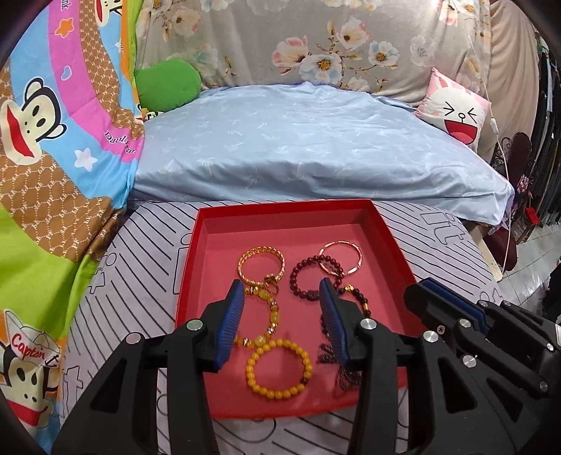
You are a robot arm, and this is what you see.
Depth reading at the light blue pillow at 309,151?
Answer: Somewhere near 42.4 cm.
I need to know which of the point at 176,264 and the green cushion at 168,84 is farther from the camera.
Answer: The green cushion at 168,84 lies farther out.
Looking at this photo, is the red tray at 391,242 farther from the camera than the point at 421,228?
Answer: No
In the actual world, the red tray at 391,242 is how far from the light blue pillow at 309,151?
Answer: Roughly 26.7 cm in a straight line.
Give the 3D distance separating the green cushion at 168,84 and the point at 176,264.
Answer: My estimate is 87.8 cm.
